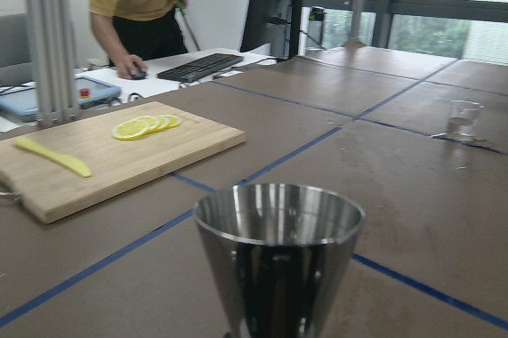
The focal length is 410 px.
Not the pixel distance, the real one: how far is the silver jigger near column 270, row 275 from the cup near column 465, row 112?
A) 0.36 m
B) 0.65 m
B)
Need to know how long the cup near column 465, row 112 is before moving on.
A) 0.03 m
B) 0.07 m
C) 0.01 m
B)
